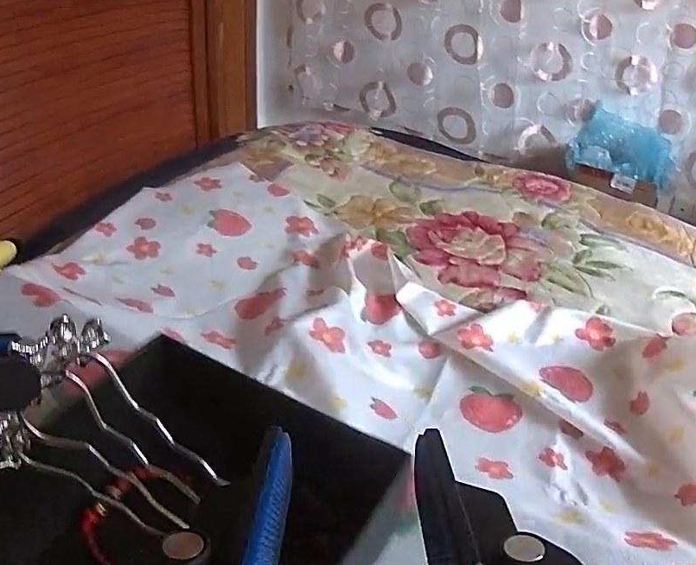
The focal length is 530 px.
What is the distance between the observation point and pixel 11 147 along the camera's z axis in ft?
2.583

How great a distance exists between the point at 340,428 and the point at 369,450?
0.045ft

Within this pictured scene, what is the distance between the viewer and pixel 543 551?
0.237ft

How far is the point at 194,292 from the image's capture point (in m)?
0.745

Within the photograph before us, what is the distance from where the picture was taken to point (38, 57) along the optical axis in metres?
0.774

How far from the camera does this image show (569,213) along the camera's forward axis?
3.547 feet

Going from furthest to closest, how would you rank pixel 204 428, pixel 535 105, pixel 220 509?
pixel 535 105 > pixel 204 428 > pixel 220 509

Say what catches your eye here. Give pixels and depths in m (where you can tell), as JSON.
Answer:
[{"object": "red cord", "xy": [99, 523]}, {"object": "hairpins", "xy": [114, 433], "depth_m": 0.210}]

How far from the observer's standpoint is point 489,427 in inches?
23.43

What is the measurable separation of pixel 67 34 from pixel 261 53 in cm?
141.6

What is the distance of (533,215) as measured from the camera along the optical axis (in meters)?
1.081

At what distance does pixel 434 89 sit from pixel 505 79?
0.904 ft

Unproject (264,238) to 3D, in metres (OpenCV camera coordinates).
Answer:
(-0.145, -0.076, 0.916)

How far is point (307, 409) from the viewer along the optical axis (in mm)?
192

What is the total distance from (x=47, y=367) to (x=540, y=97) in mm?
1896

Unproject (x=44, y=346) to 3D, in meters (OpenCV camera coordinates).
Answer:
(-0.094, 0.019, 0.145)

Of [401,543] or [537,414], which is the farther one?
[537,414]

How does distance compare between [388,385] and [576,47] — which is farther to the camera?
[576,47]
